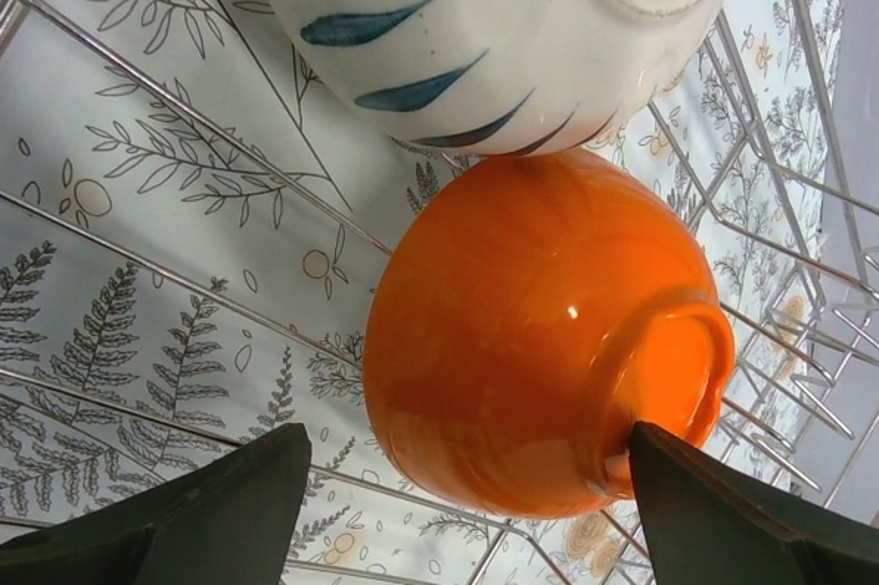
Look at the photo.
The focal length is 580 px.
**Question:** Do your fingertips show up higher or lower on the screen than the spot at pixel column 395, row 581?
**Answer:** higher

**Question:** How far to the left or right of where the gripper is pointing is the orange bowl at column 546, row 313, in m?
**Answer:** 0.017 m right

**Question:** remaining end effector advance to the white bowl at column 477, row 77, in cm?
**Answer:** 1.9 cm

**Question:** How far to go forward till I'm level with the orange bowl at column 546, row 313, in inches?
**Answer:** 0.3 in

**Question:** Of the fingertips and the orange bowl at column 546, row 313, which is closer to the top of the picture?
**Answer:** the orange bowl at column 546, row 313

